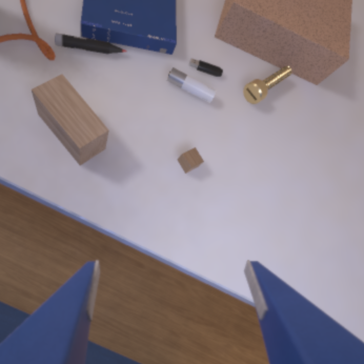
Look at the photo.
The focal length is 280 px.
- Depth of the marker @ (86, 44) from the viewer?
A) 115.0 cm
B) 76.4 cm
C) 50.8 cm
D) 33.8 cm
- D) 33.8 cm
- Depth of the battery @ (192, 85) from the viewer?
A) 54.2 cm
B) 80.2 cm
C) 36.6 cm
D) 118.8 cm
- C) 36.6 cm
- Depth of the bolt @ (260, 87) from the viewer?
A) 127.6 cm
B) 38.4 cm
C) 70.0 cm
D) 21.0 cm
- B) 38.4 cm
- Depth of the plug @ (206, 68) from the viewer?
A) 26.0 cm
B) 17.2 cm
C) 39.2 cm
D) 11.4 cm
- C) 39.2 cm
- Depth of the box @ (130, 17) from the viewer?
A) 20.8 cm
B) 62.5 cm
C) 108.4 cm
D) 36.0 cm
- D) 36.0 cm
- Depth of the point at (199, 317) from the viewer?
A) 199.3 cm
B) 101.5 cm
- B) 101.5 cm
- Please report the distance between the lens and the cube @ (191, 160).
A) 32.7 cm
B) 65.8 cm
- A) 32.7 cm
